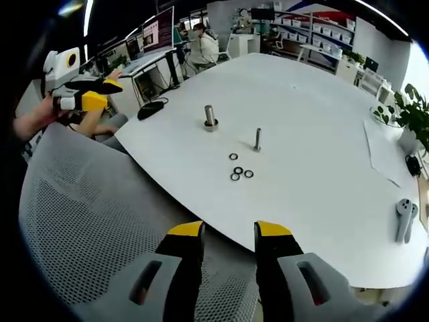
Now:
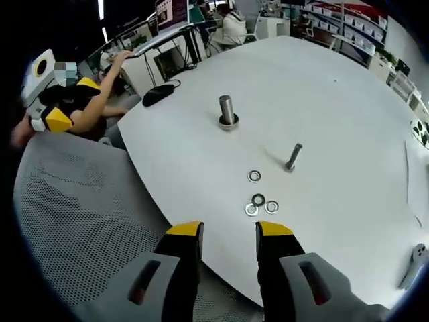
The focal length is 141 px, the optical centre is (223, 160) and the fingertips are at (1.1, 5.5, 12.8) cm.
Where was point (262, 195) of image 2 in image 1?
[240, 167]
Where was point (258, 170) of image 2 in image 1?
[235, 152]
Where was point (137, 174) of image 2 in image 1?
[141, 169]
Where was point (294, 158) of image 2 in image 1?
[258, 139]
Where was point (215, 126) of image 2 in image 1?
[200, 128]
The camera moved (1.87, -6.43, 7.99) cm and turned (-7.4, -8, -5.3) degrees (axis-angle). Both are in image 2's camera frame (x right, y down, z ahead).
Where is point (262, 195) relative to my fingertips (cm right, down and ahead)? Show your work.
Match in image 1: (240, 167)
Lens distortion: small
Without the rotation = (240, 167) rotated by (7.4, 8, 5.3) degrees = (261, 151)
Disparity in y = 151 - 195 = -44 px
Pixels from centre = 151 - 160 = -9 px
Depth = (focal length * move down - pixels from centre * move ahead) / disparity = (141 * (-6.43) - (-9) * 7.99) / (-44) = (-906.63 - (-71.91)) / (-44) = -834.72 / (-44) = 19.0 cm
Right of the camera ~ 5.6 cm
Down from the camera ~ 4.9 cm
Offset = (right, down, depth) - fingertips = (5.6, 4.9, 19.0) - (1.1, 5.5, 12.8) = (4.5, -0.6, 6.2) cm
Would the fingertips close on that exact spot? no
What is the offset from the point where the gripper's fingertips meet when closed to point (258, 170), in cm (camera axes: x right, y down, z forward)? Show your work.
Match in image 1: (235, 152)
Lens distortion: small
Without the rotation = (235, 152) rotated by (7.4, 8, 5.3) degrees = (257, 135)
Disparity in y = 135 - 170 = -35 px
Pixels from centre = 135 - 160 = -25 px
Depth = (focal length * move down - pixels from centre * move ahead) / disparity = (141 * (-6.43) - (-25) * 7.99) / (-35) = (-906.63 - (-199.75)) / (-35) = -706.88 / (-35) = 20.2 cm
Right of the camera ~ 5.2 cm
Down from the camera ~ 1.4 cm
Offset = (right, down, depth) - fingertips = (5.2, 1.4, 20.2) - (1.1, 5.5, 12.8) = (4.1, -4.1, 7.4) cm
Would the fingertips close on that exact spot? no
